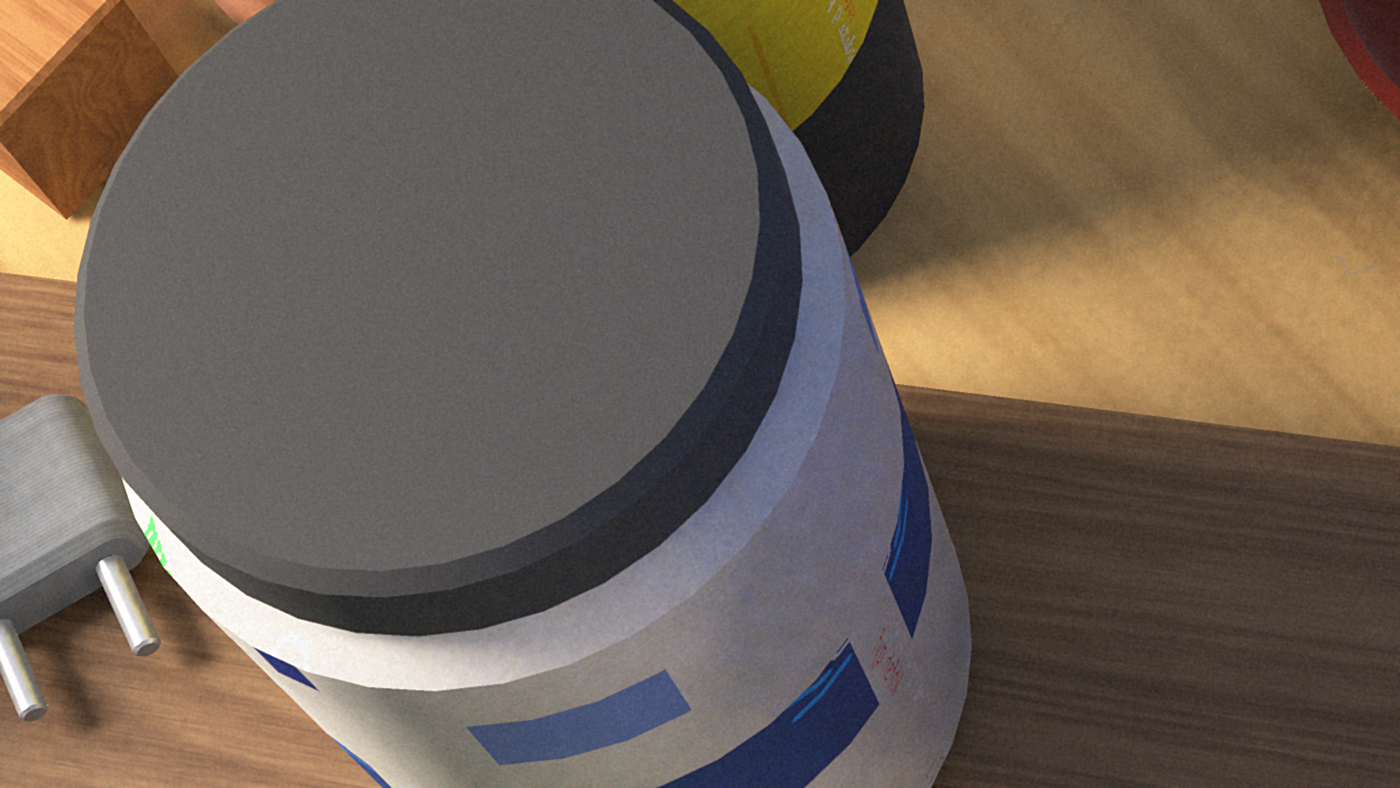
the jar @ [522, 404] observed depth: 29.0 cm.
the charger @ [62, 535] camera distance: 42.8 cm.
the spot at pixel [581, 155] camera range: 30.1 cm.
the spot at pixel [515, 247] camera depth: 29.8 cm.
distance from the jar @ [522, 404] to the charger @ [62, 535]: 15.9 cm.
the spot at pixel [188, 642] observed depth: 43.3 cm.
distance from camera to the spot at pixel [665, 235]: 29.5 cm.
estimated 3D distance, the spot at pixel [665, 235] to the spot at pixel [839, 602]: 5.6 cm.
